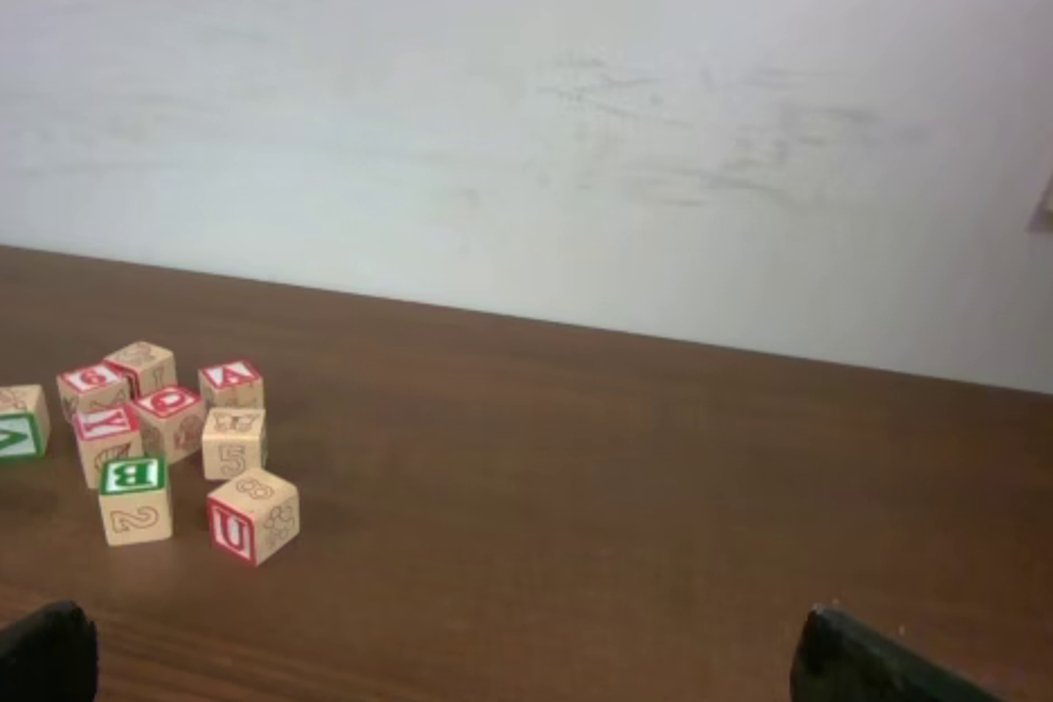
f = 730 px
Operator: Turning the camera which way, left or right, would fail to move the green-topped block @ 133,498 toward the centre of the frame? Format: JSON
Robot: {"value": "right"}
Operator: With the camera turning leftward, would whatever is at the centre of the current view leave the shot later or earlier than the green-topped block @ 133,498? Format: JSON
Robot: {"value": "earlier"}
